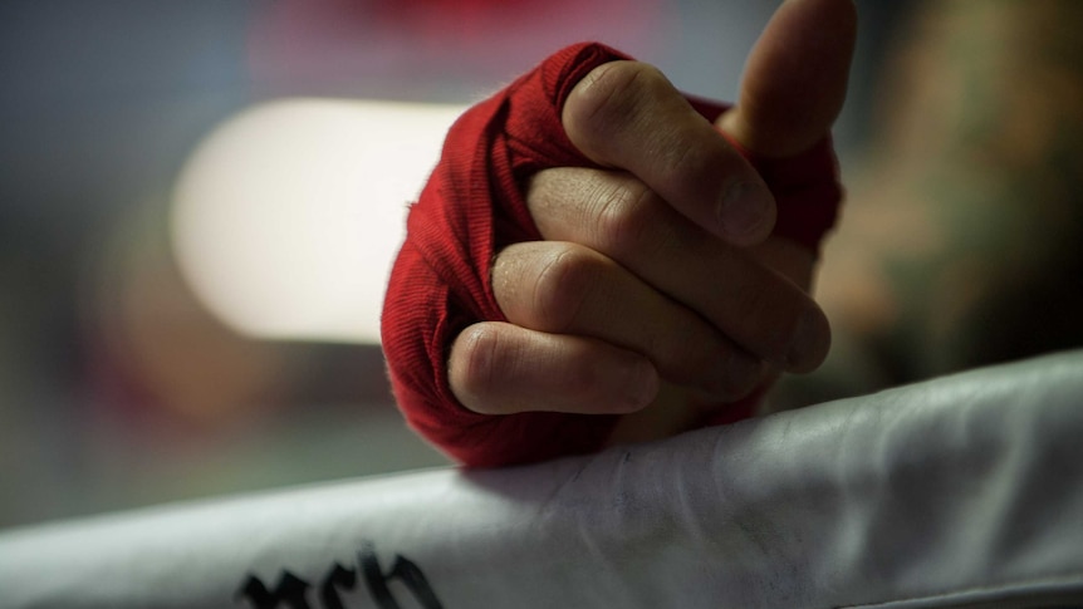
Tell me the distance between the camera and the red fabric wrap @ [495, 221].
26.4 cm.
